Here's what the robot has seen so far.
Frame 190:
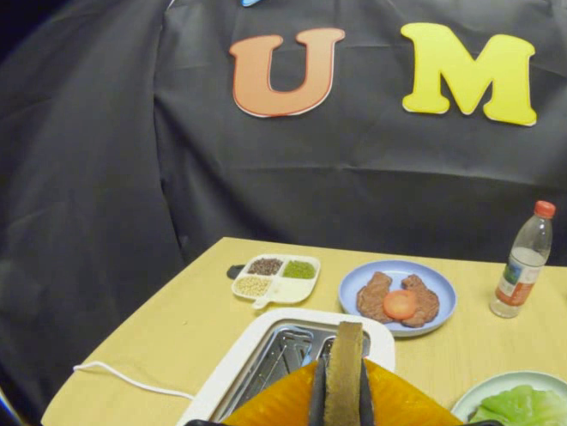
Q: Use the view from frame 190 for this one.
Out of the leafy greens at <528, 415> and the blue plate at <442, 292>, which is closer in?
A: leafy greens
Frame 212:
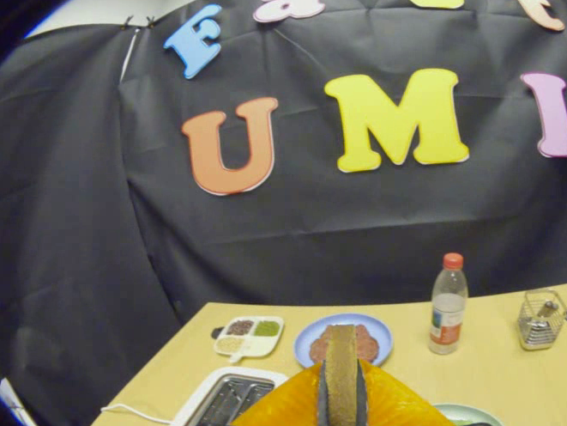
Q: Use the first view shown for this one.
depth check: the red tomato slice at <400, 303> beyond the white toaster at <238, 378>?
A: yes
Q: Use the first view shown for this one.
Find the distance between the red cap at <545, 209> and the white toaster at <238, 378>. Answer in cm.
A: 43.4
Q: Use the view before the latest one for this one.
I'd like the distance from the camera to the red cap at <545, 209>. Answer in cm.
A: 25.8
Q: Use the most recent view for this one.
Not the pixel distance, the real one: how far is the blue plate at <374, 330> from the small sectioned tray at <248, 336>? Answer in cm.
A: 29.2
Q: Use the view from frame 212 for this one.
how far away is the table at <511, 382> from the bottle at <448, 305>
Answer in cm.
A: 21.6
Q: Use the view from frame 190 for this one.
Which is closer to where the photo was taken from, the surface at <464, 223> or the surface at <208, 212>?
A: surface at <464, 223>
